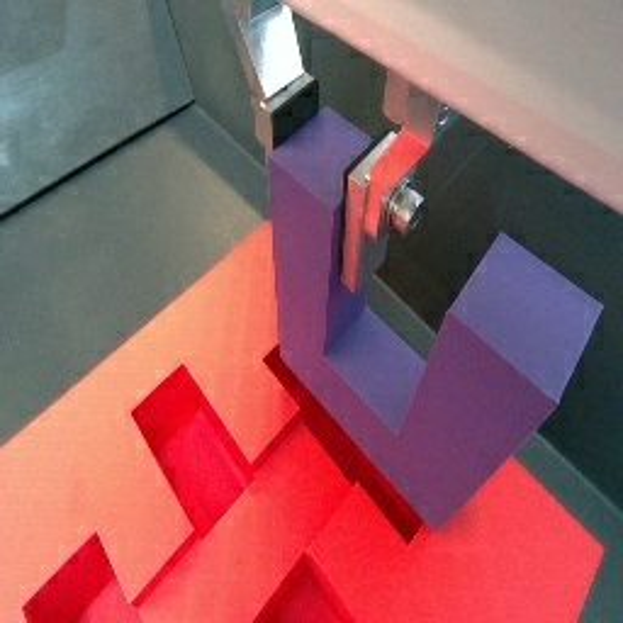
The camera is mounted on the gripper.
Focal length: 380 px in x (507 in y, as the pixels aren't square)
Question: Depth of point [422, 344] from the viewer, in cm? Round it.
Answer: Estimated at 28 centimetres.

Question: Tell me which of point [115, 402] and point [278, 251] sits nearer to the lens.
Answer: It looks like point [278, 251] is nearer.

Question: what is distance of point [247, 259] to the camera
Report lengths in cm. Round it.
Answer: 25 centimetres, roughly.

